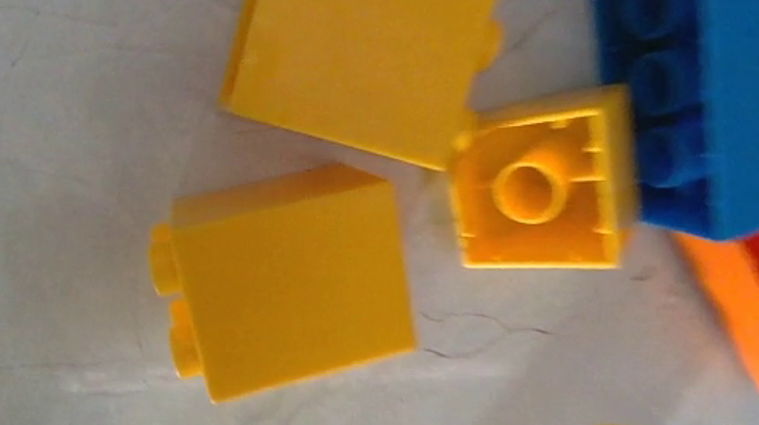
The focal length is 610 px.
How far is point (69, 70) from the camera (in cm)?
11.8
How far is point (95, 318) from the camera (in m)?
0.13
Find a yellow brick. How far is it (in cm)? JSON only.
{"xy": [284, 265], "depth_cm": 10.2}
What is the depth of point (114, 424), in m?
0.14
